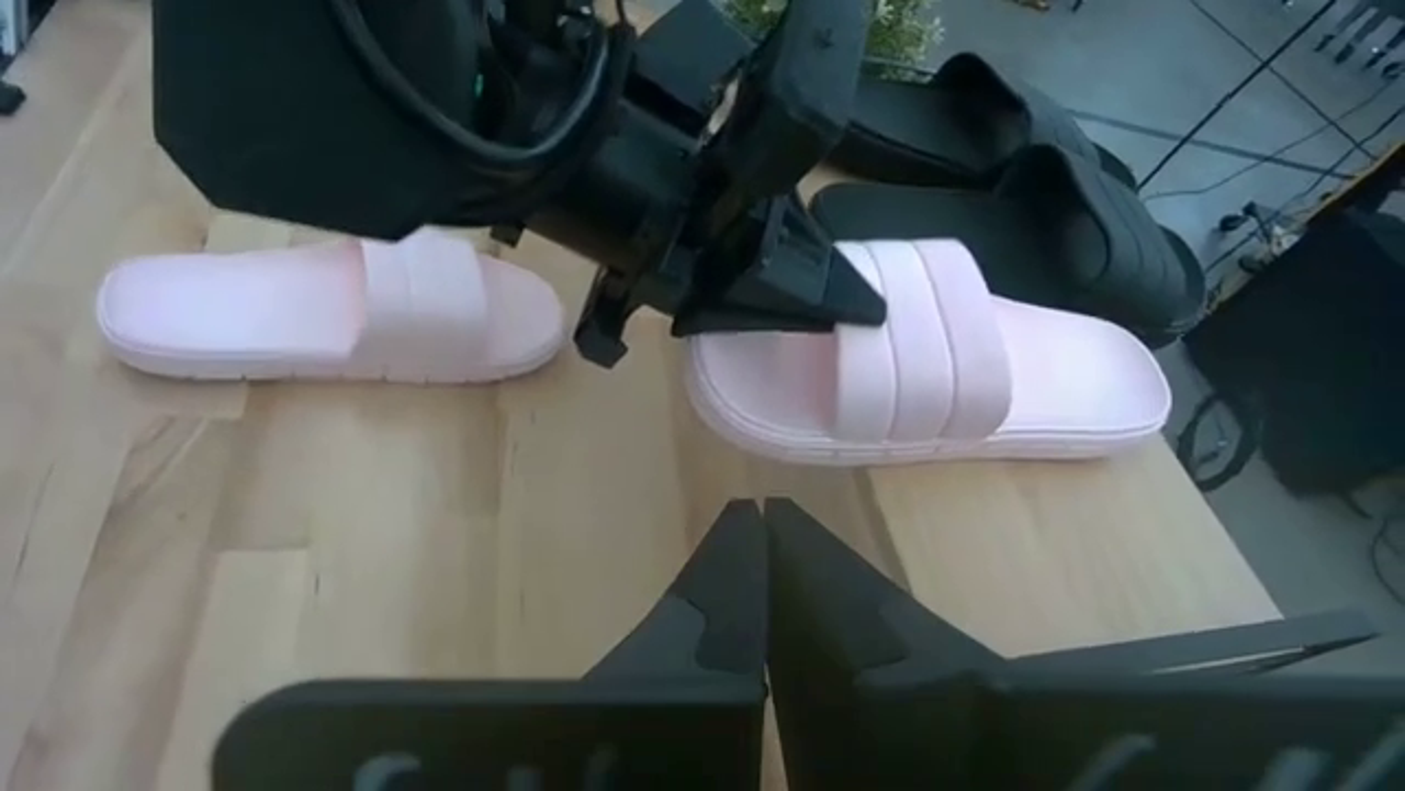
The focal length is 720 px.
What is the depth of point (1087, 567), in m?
0.306
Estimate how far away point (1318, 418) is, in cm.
203.5
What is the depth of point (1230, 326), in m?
2.244
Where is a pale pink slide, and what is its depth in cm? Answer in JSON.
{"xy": [945, 363], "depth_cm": 28.4}
